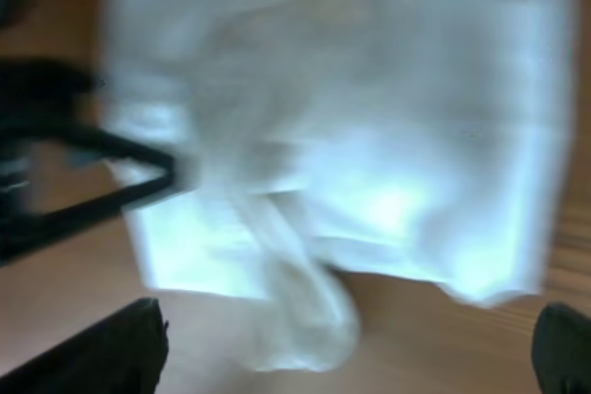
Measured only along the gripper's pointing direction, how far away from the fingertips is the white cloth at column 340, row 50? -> Approx. 14.5 centimetres.
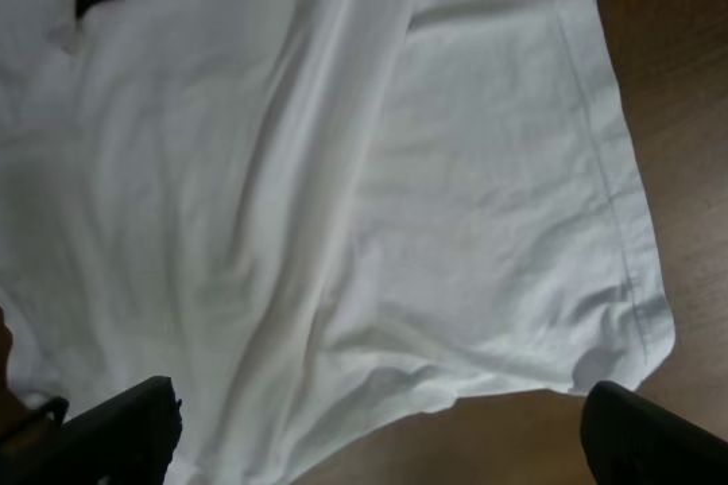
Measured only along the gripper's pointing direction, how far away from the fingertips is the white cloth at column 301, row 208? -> Approx. 23.7 centimetres.
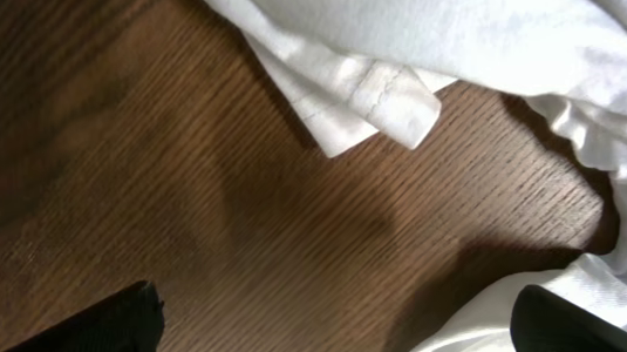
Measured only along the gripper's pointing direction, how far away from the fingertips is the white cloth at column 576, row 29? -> Approx. 1.3 centimetres.
